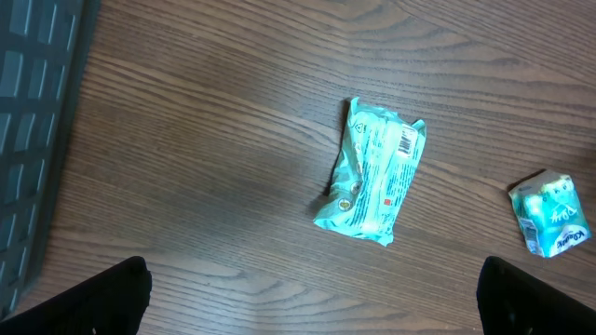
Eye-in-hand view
### Suppose you drive the end effector forward by 9 cm. Would you still come up short of the grey slatted bin located at (47, 26)? (yes/no)
Yes

### Suppose you drive the end effector forward by 8 cm. Would you still come up short of the teal snack packet located at (545, 200)? (yes/no)
Yes

### Suppose you drive the end effector forward by 13 cm. Would you still come up short of the barcode located at (408, 133)? (yes/no)
Yes

### Could you tell me the side and height adjustment to line the gripper up with the grey slatted bin located at (47, 26) in cm?
15.9 cm left, 7.0 cm up

### To get my fingers lined up with the teal snack packet located at (545, 200), which way and how far do I move sideways in cm?
23.6 cm right

### The barcode located at (408, 133) — left of the gripper or not? (yes/no)
No

